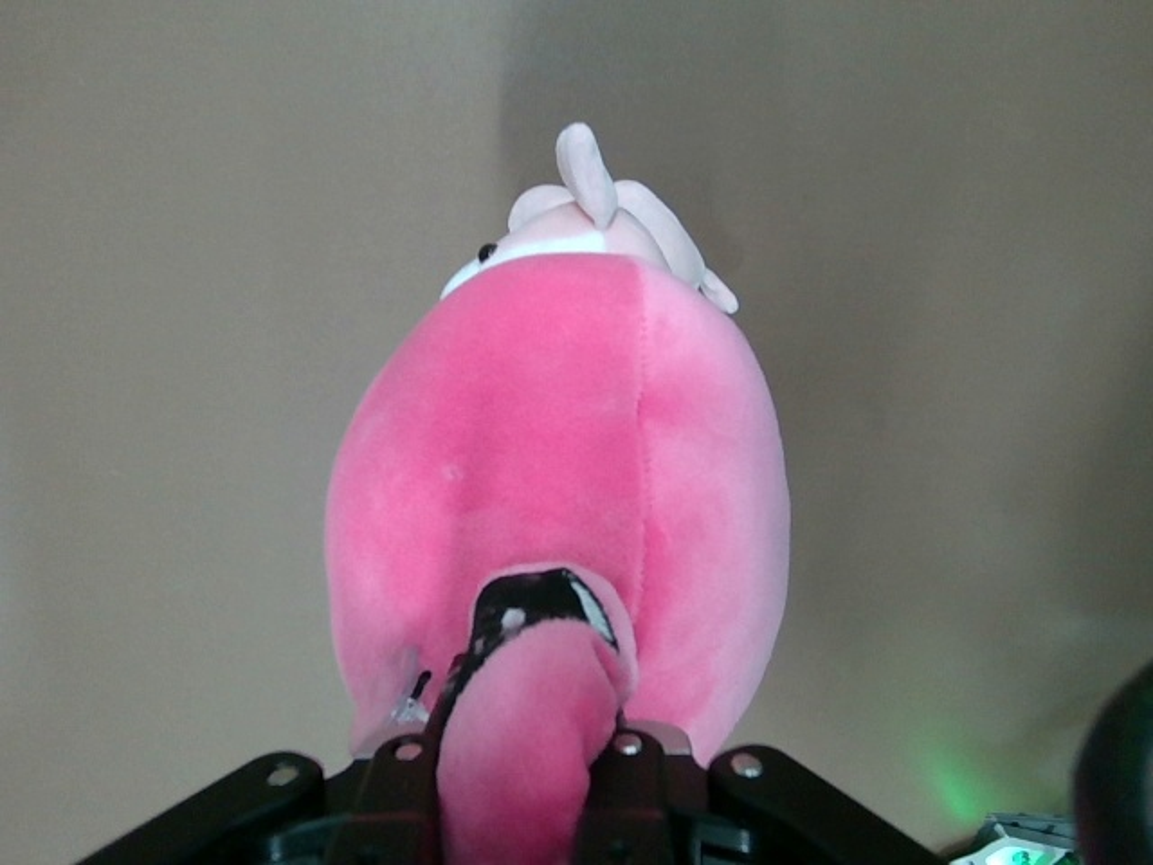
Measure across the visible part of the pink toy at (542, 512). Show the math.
Real size ≈ 14.8 cm
Endpoints: (373, 384), (759, 677)
Apparent size = √((759 − 373)² + (677 − 384)²) = 485 px
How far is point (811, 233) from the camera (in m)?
0.44
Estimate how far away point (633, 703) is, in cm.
18.3
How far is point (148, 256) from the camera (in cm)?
43.1
